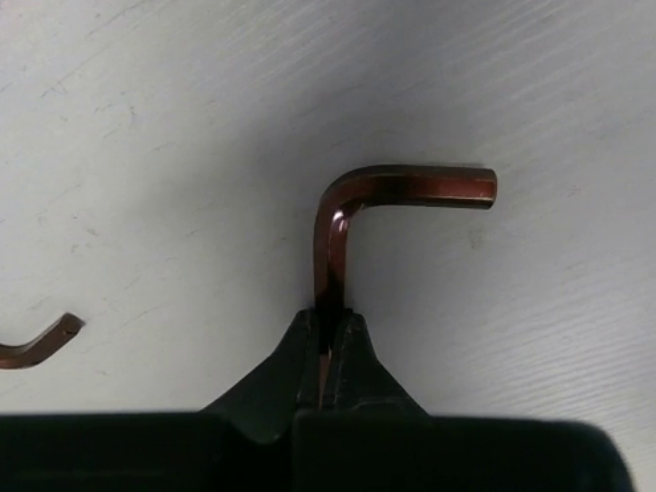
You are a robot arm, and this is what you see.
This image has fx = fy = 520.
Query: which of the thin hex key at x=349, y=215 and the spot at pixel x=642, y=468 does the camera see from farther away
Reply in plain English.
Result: Seen from the camera, of the thin hex key at x=349, y=215 and the spot at pixel x=642, y=468 the further one is the spot at pixel x=642, y=468.
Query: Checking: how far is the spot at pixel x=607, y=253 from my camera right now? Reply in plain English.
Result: From the viewpoint of this photo, the spot at pixel x=607, y=253 is 133 mm away.
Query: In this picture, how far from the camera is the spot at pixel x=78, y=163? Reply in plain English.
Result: In this image, the depth of the spot at pixel x=78, y=163 is roughly 120 mm.
